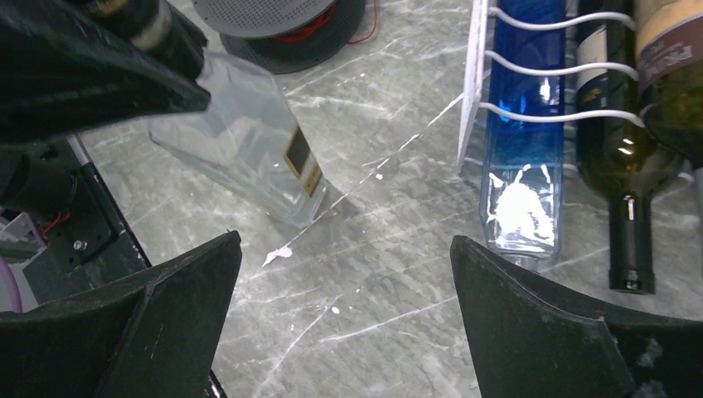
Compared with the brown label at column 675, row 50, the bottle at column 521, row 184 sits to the left in the photo.
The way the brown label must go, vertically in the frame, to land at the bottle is down.
